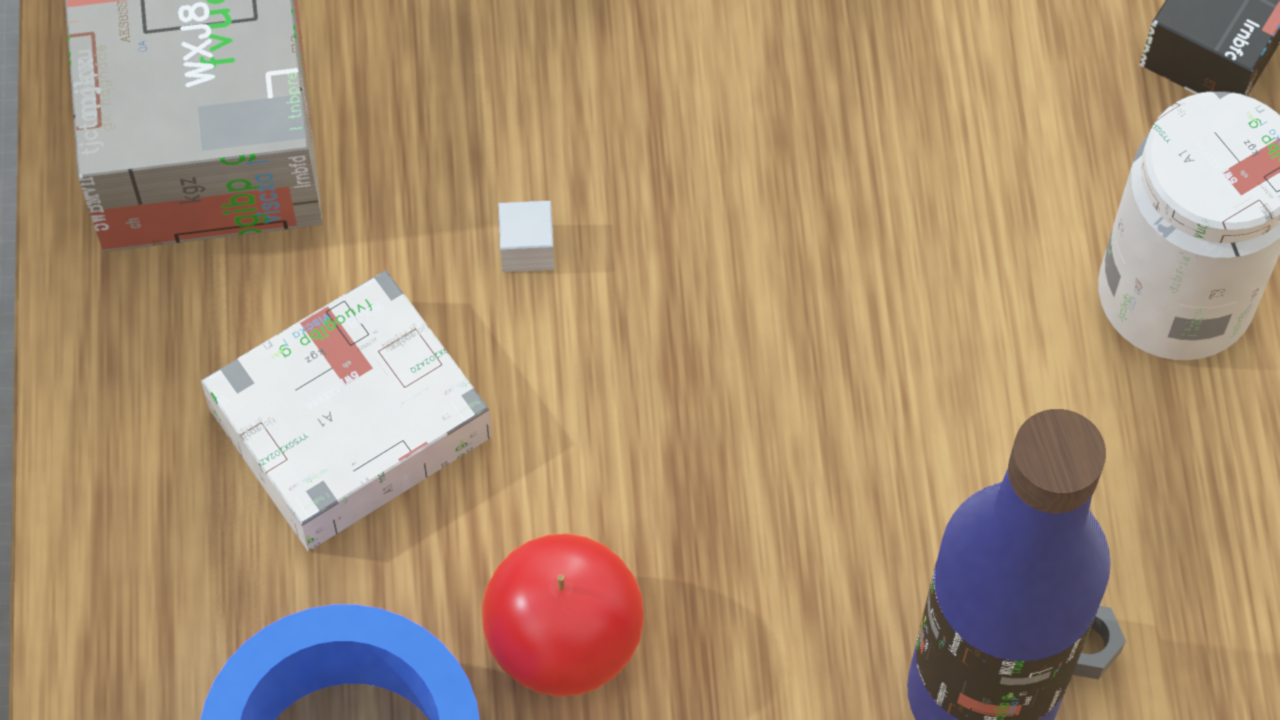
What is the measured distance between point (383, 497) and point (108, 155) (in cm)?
17.7

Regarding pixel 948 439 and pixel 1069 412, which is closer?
pixel 1069 412

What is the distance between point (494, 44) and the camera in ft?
4.299

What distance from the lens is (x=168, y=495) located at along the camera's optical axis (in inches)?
47.91

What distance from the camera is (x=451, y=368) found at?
121.0cm

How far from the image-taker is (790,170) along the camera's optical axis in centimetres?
128.4

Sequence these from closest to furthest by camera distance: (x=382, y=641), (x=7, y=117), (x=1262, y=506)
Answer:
(x=382, y=641)
(x=1262, y=506)
(x=7, y=117)

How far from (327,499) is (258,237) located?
0.141 m

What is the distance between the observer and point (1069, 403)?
123.7 cm

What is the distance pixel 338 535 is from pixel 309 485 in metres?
0.032

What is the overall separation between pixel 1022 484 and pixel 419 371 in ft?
1.042

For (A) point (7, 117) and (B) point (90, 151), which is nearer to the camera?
(B) point (90, 151)

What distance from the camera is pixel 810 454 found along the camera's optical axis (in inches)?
48.27

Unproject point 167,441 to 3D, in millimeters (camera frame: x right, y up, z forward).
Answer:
(-193, -33, 1227)

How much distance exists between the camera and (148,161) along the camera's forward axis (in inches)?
47.60

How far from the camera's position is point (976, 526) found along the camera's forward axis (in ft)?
3.391

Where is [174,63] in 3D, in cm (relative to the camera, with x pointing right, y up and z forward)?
(-19.0, 12.1, 122.9)
